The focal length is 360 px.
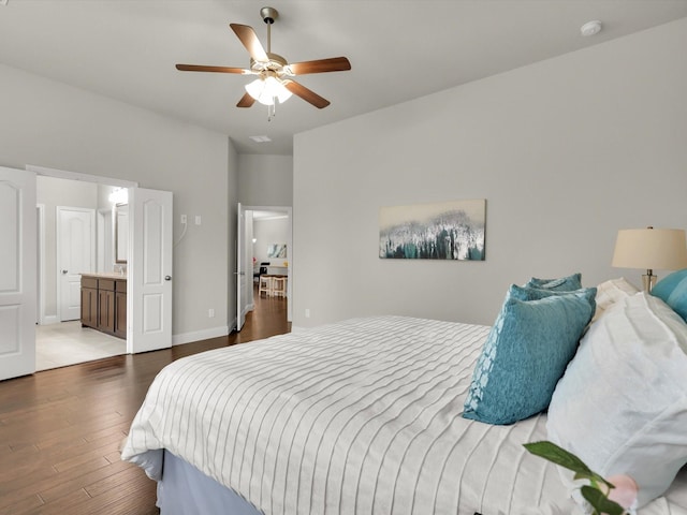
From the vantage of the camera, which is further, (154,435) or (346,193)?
(346,193)

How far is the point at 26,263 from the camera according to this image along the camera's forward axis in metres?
3.49

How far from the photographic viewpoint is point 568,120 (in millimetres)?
3229

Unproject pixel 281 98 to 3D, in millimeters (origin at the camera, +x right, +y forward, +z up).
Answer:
(-473, 2797, 1222)

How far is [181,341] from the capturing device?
488cm

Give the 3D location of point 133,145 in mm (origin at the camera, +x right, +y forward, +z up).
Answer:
(-2513, 4371, 1344)

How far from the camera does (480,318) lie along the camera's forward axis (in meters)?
3.70

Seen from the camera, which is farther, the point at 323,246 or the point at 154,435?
the point at 323,246

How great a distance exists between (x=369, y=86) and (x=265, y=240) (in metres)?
8.99

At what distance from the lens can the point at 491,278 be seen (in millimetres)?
3635

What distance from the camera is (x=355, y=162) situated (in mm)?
4703

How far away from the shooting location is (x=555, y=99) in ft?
10.8

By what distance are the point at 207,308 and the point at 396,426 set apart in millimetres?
4680

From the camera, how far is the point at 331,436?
3.43 ft

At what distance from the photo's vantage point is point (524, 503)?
0.79 metres

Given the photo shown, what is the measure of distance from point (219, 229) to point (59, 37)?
9.11 ft

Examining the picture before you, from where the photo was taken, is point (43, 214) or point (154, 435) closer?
point (154, 435)

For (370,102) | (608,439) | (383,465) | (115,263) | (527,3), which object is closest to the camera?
(608,439)

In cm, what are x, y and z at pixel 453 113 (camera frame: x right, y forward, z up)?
(117, 389, 154)

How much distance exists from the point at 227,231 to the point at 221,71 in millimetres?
3117

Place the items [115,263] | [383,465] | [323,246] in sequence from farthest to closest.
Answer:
[115,263]
[323,246]
[383,465]

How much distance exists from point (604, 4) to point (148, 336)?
5373 mm

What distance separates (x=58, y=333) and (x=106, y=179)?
273cm
